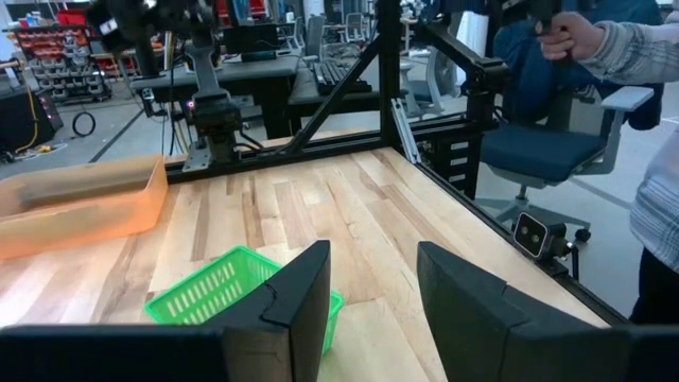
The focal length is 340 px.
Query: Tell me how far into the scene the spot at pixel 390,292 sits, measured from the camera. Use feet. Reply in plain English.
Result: About 1.3 feet from the camera.
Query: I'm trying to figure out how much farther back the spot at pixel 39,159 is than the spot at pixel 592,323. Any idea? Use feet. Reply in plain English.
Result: Depth difference is 9.2 feet.
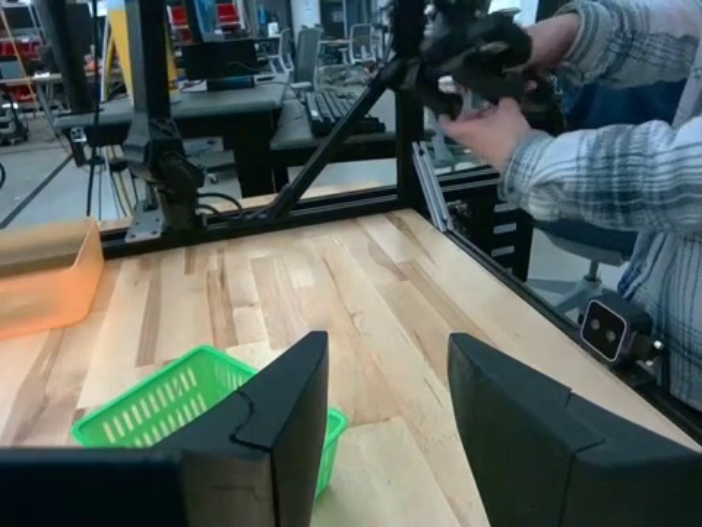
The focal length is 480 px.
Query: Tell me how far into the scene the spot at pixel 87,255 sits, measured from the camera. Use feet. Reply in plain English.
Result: About 1.9 feet from the camera.
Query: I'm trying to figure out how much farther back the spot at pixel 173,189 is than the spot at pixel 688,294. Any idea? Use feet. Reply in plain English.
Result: Depth difference is 0.9 feet.
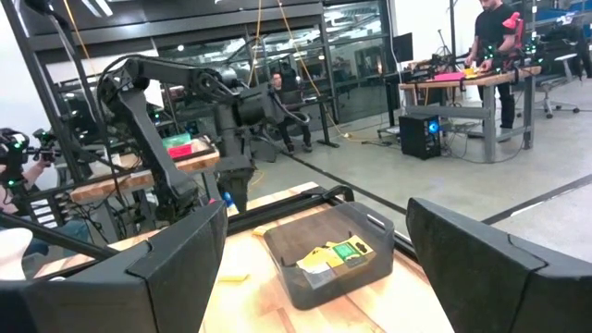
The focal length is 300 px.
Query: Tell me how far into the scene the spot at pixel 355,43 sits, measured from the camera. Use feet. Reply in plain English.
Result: About 16.0 feet from the camera.
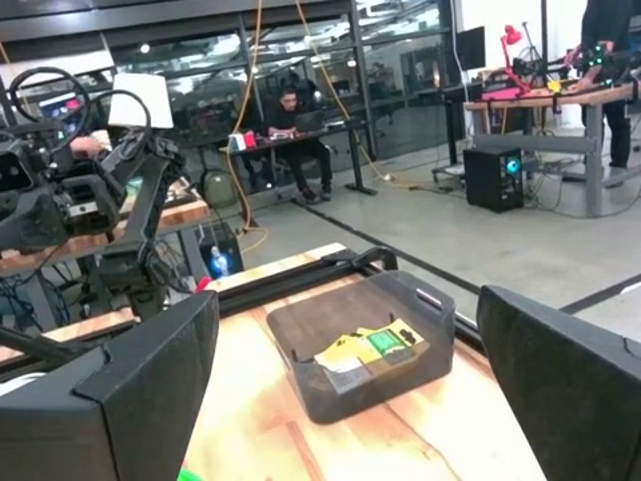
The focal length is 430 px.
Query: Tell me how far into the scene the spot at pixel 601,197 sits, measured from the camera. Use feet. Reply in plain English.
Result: About 9.5 feet from the camera.
